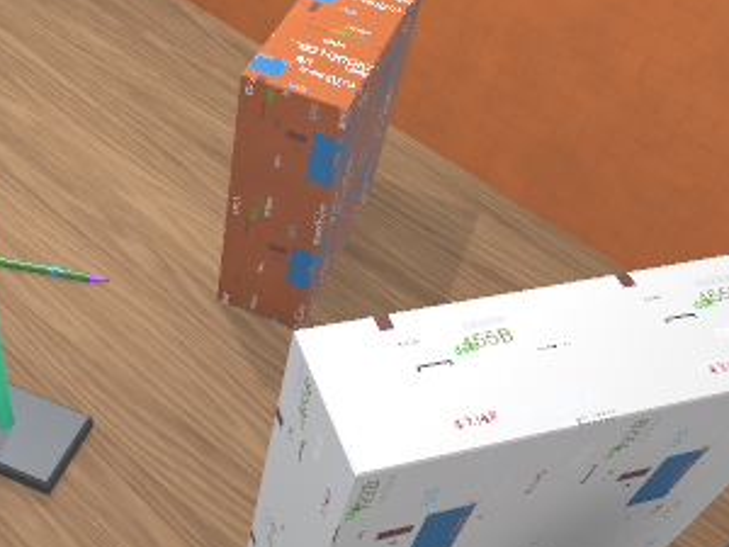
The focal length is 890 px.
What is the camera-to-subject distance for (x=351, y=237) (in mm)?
745

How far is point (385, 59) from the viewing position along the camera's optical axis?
59.0cm

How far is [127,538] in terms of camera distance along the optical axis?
20.57 inches

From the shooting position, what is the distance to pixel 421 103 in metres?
1.169

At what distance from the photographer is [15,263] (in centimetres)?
64.6

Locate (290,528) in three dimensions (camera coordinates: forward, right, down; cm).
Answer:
(33.8, -2.9, 9.8)

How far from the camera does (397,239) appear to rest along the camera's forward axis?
75.4cm

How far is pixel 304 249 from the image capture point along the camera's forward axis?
60.5 cm

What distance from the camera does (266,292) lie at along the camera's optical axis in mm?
646

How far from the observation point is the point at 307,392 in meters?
0.294
